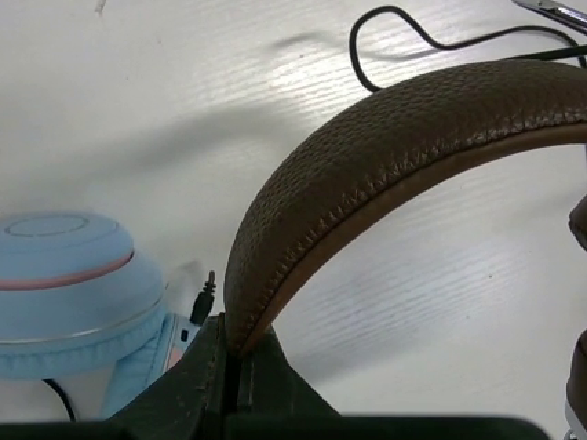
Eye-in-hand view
From where this photo was taken, how far away is pixel (476,253)?
12.8 in
Relative to the camera, is pixel (320,90) nearer than pixel (533,287)?
yes
Please verify whether the lens is less than 5 in from pixel (493,189).
no
How far apart, point to point, are pixel (320,90) and pixel (528,75)?
7.2 in
